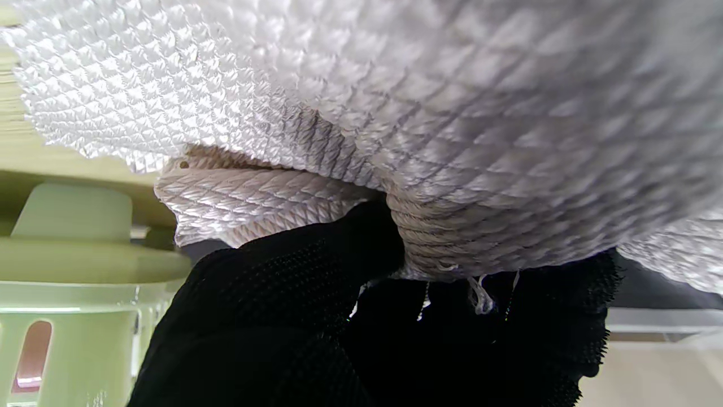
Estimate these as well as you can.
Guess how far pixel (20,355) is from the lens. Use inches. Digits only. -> 5.5
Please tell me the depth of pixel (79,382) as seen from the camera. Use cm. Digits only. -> 14.8
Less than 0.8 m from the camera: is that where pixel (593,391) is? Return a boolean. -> true
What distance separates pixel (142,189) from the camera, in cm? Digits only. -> 17.7
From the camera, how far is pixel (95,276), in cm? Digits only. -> 15.2
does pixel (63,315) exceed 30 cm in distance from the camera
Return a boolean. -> false
